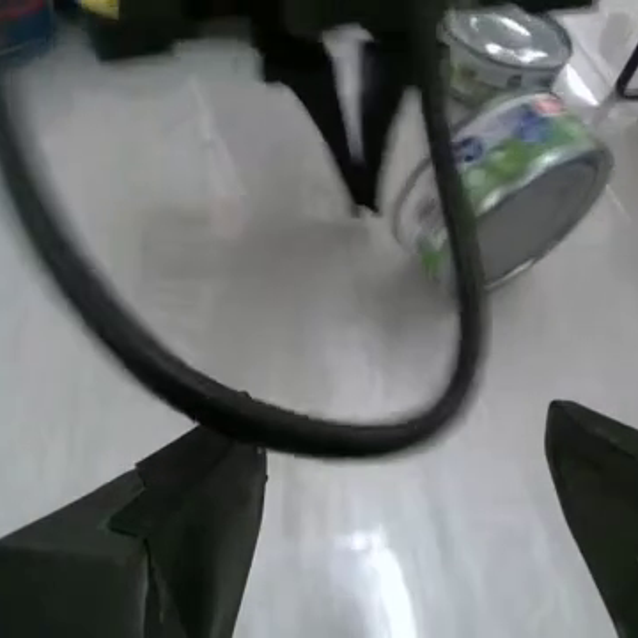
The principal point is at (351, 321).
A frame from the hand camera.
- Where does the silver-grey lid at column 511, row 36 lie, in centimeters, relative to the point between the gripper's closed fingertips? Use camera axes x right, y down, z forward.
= (7.7, -18.9, 23.0)
